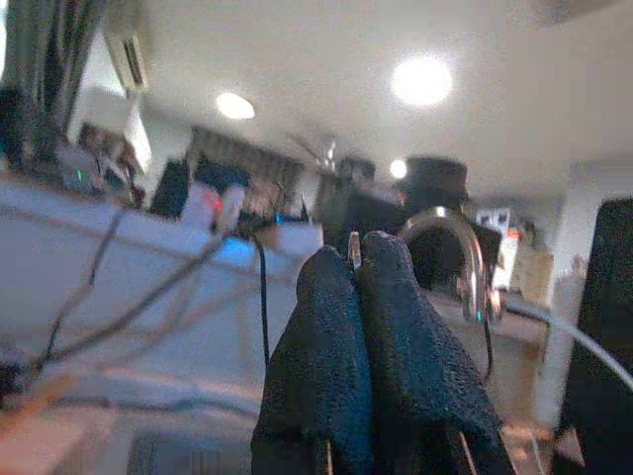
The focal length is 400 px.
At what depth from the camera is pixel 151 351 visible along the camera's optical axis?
1.644 ft

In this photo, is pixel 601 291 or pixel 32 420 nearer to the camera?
pixel 32 420

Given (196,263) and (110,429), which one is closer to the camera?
(110,429)

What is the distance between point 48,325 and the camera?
0.45 metres

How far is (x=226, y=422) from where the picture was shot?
507mm

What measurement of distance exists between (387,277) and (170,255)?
1.504 feet

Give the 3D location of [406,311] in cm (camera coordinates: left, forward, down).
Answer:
(-1.5, 6.8, 1.2)

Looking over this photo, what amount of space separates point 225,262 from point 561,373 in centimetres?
49.8

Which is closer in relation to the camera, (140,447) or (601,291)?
(140,447)

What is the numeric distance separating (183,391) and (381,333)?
1.697ft

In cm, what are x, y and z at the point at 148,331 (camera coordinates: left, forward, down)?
(21.0, 49.5, 11.4)

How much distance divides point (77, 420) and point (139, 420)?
2.46 inches

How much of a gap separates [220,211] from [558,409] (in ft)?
1.78

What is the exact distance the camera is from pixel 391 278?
78 millimetres

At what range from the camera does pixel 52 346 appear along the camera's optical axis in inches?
17.87

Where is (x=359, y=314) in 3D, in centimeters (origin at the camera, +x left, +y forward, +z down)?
(-0.7, 7.4, 1.4)

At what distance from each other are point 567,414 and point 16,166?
747 millimetres

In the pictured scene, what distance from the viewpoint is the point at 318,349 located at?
62 millimetres

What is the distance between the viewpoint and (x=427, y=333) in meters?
0.06

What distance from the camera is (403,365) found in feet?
0.20

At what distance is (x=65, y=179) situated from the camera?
0.42 meters
